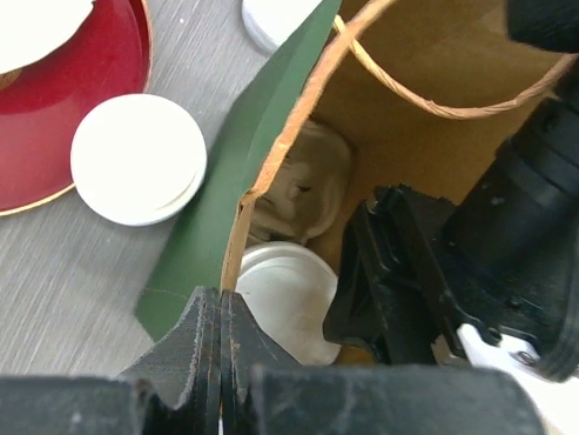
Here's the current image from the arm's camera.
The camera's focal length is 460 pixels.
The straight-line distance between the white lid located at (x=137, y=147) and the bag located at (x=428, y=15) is 18.5cm.
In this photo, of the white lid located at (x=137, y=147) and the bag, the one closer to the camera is the bag.
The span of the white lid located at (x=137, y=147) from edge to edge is 8.8cm.
